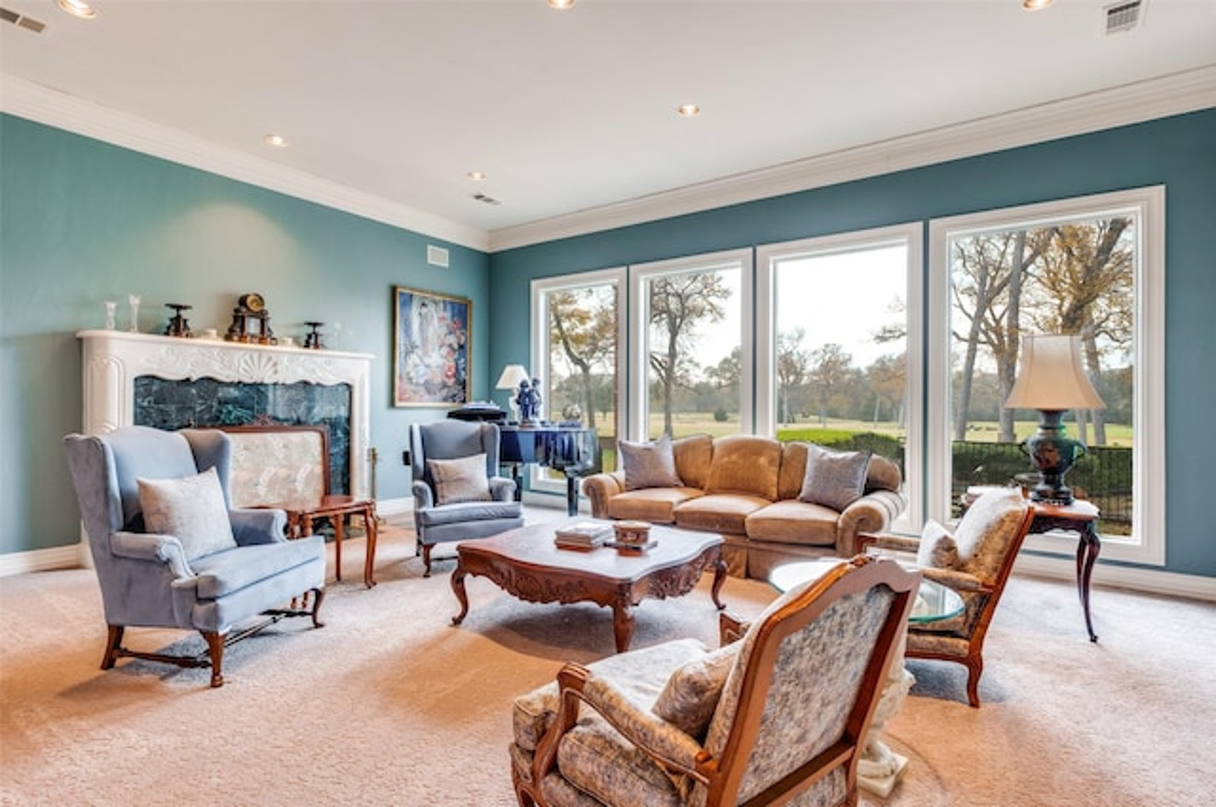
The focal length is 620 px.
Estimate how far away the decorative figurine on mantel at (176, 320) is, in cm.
484.0
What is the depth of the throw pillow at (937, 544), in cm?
267.4
